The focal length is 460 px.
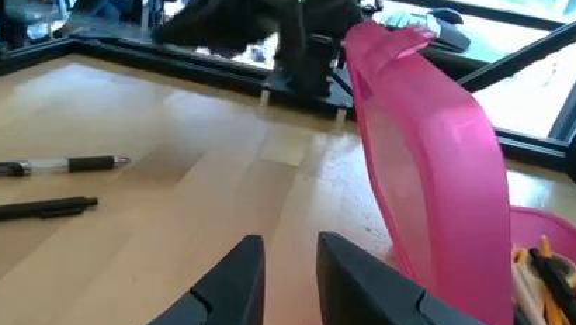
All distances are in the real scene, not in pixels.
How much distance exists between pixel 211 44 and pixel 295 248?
19.3cm

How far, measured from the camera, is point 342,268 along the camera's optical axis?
0.276ft

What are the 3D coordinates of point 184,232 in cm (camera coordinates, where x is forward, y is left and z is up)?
(32.9, 7.7, -5.2)

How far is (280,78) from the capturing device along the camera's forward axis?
66.4cm

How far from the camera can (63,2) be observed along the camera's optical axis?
7.078 feet

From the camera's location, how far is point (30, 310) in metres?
0.23

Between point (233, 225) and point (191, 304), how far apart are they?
0.29 metres

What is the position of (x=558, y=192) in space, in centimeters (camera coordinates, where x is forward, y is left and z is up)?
(57.1, -31.4, -3.5)

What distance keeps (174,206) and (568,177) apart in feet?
1.70

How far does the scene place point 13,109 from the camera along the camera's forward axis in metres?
0.45

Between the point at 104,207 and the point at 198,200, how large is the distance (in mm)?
77

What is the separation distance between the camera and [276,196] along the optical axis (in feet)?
1.35

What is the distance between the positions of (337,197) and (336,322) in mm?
350

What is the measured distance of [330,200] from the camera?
1.398 ft

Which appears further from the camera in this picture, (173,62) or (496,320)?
(173,62)

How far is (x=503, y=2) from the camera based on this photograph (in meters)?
3.22

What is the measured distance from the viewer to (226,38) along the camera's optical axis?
0.40m

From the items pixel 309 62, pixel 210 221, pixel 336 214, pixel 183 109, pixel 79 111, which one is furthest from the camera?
pixel 309 62

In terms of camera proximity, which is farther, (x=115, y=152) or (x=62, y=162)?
(x=115, y=152)

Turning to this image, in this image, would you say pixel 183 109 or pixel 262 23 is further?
pixel 183 109

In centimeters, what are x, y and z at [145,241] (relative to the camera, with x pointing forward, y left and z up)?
(30.9, 10.1, -5.5)

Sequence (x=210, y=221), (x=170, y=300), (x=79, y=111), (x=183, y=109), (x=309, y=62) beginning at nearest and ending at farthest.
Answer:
(x=170, y=300)
(x=210, y=221)
(x=79, y=111)
(x=183, y=109)
(x=309, y=62)

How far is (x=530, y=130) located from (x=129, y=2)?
187.8cm
